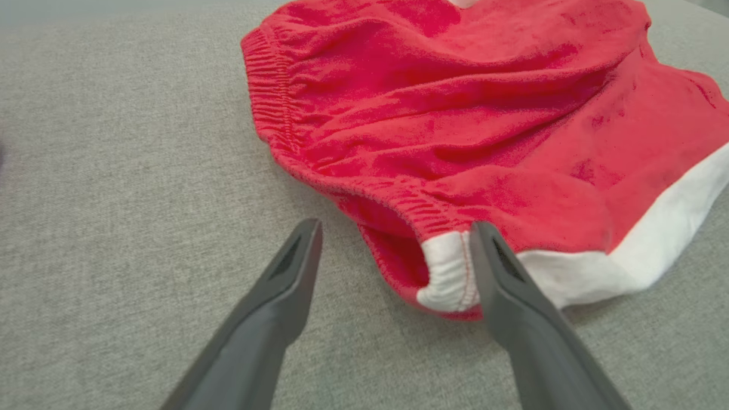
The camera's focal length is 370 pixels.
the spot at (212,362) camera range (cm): 6
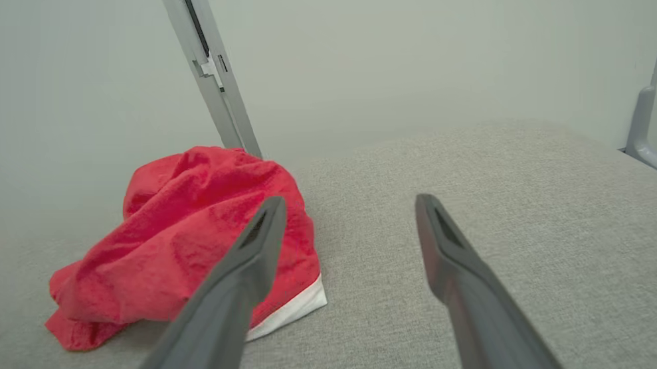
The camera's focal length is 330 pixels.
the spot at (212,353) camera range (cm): 6
